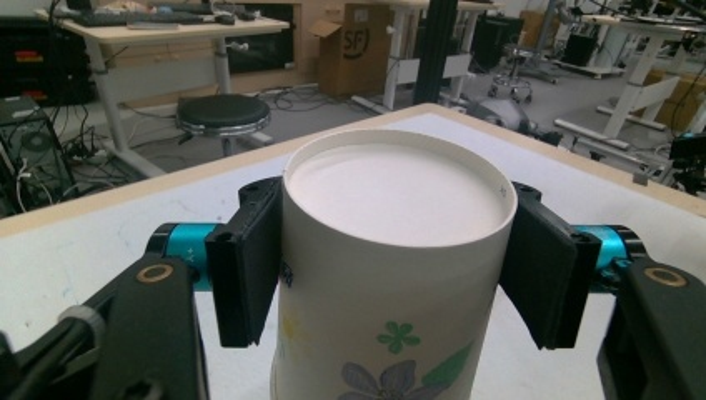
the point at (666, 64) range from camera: 2.958 m
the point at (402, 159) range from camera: 0.109 m
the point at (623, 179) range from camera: 0.600 m
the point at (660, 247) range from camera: 0.431 m
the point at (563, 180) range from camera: 0.553 m
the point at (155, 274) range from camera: 0.067 m
